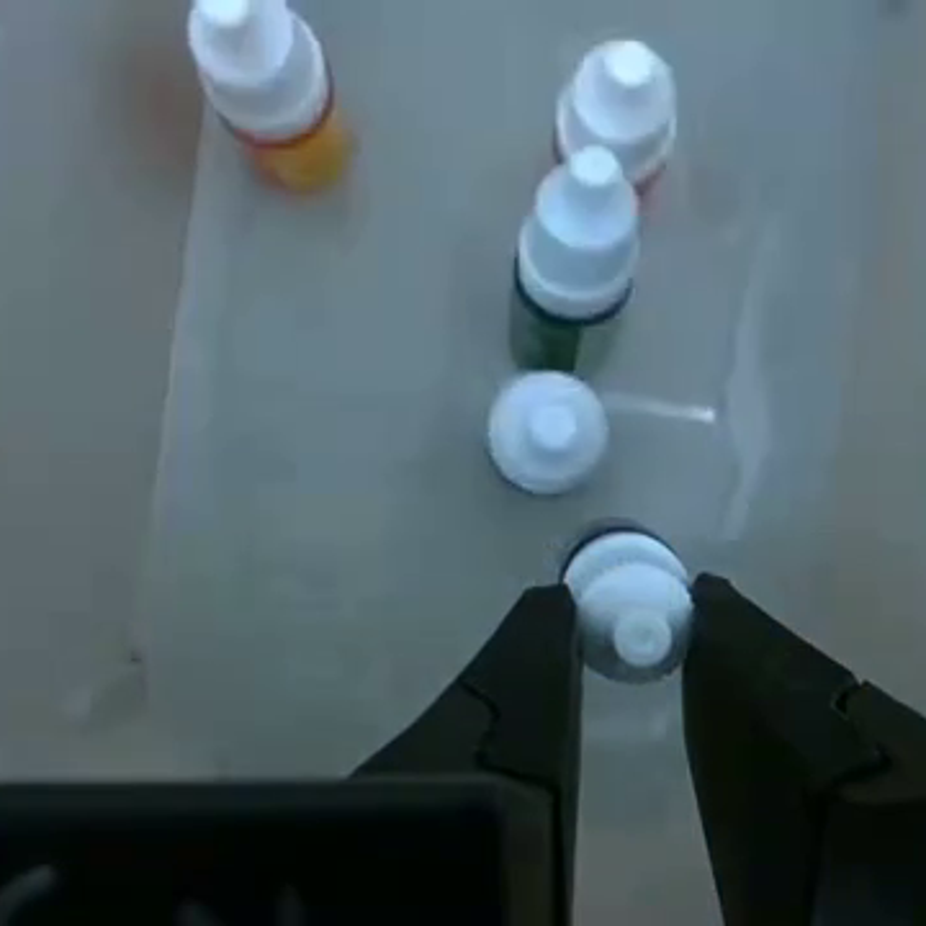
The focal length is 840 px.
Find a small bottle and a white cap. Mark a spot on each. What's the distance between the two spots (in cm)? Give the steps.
Small bottle: at (261, 55), depth ≈ 11.5 cm
White cap: at (546, 425), depth ≈ 12.5 cm
Gap in the image plane ≈ 6.4 cm
Depth gap = 12.5 − 11.5 = 1.0 cm
Total distance = √(gap in the image plane² + depth gap²) = √(6.4² + 1.0²) = 6.5 cm
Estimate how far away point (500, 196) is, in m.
0.151
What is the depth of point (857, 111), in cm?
15.5
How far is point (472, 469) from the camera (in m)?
0.151
